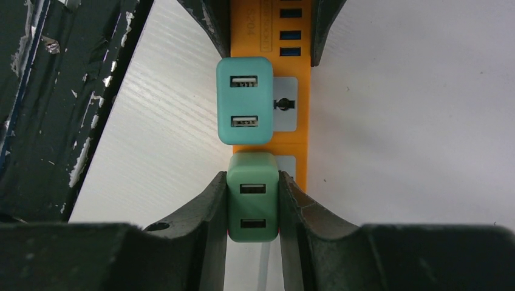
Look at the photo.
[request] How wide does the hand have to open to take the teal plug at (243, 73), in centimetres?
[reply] 2.5 centimetres
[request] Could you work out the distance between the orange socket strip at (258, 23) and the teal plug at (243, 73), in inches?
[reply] 2.0 inches
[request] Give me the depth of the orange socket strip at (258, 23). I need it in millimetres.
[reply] 150 millimetres
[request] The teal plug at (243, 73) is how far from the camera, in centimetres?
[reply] 11.7 centimetres
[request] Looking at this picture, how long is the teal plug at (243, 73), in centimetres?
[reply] 3.9 centimetres
